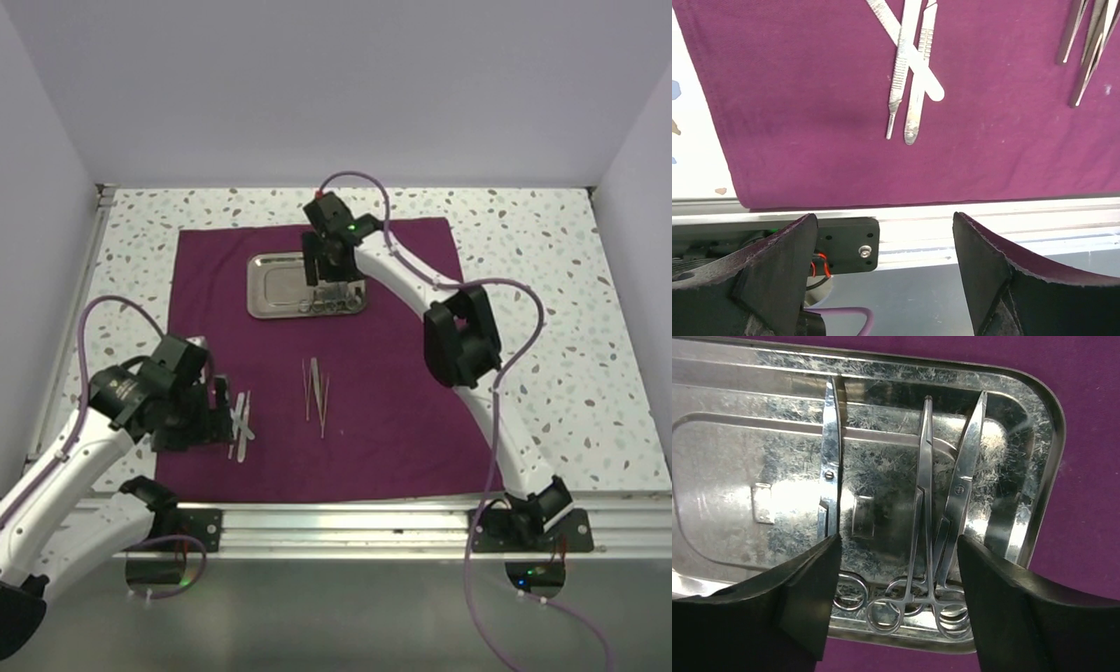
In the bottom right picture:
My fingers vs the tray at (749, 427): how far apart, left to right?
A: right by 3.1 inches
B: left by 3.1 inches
B: left by 3.1 inches
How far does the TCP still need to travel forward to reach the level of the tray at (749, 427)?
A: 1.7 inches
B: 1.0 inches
A: 1.7 inches
